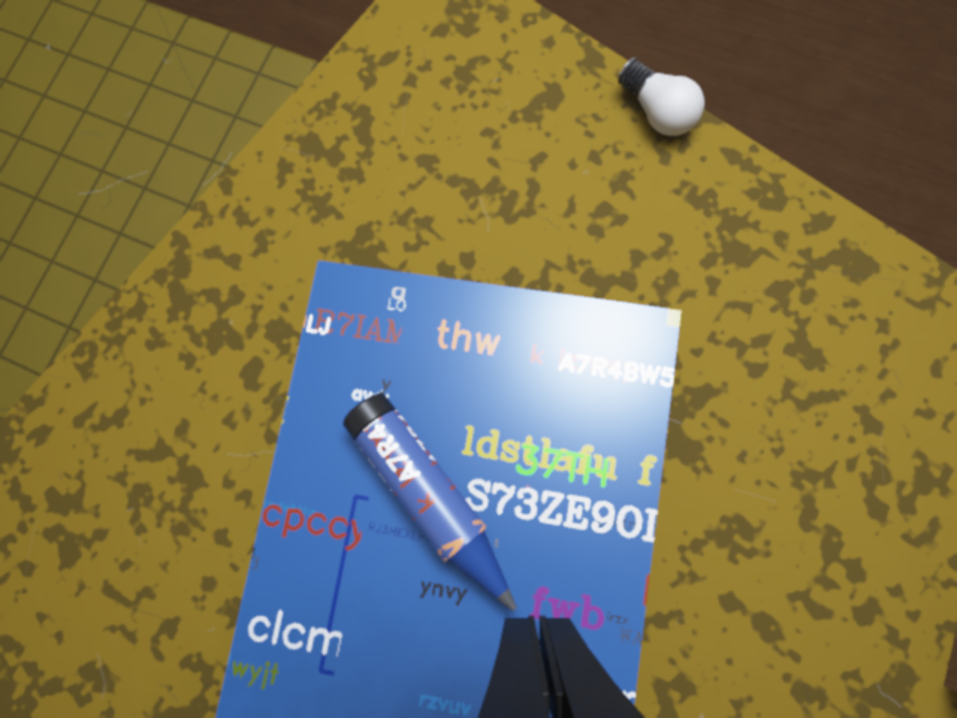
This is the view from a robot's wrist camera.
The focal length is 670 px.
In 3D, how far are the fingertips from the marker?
9.8 cm away.
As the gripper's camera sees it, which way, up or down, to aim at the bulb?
Needs to go up.
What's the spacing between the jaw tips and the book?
Distance is 11.5 cm.
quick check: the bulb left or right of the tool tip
I'm going with right.
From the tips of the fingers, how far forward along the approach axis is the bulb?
12.9 cm.
